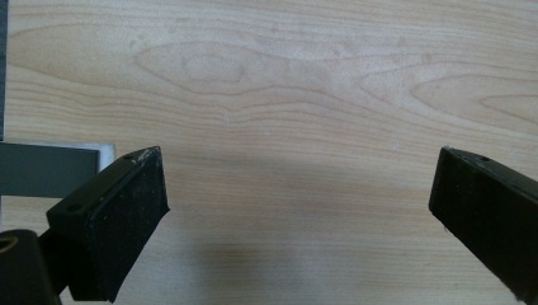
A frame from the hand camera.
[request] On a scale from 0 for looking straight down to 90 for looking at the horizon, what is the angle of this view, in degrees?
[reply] 9
